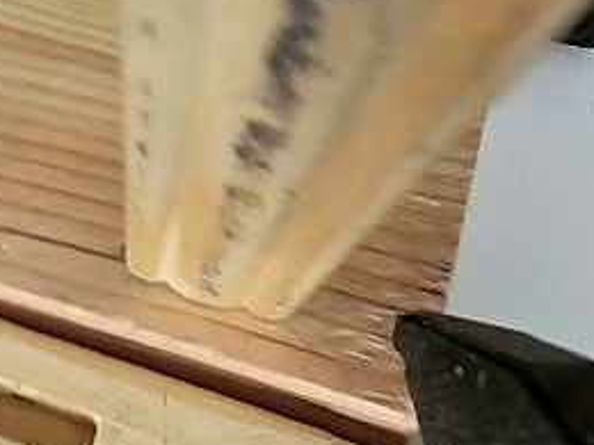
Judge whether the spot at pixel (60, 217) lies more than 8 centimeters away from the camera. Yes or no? Yes.
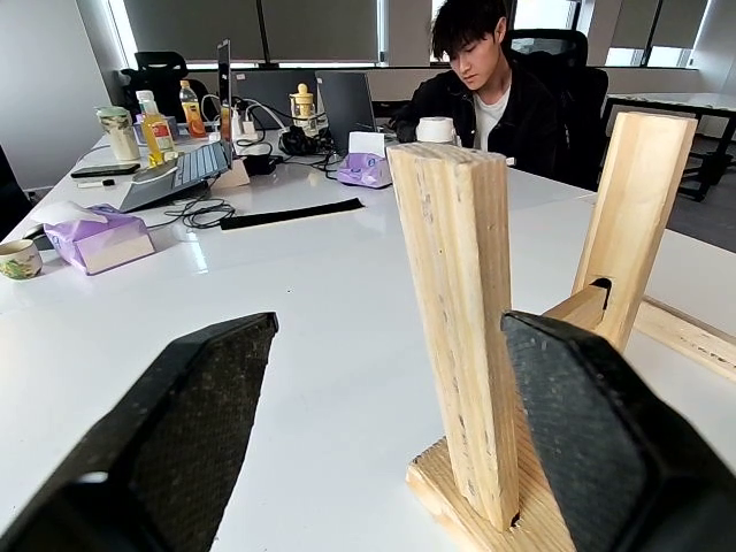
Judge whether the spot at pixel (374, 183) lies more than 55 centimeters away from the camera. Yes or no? Yes.
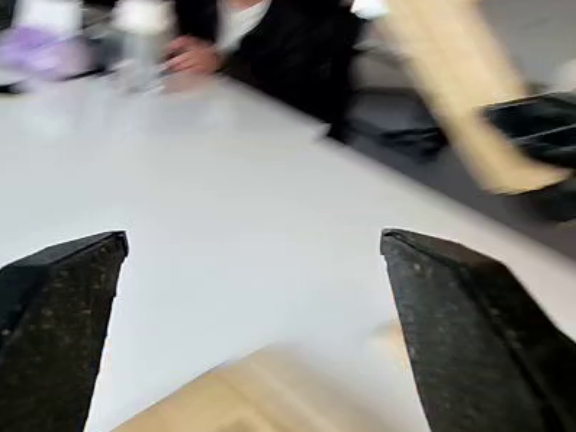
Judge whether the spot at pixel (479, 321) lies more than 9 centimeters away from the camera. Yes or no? No.
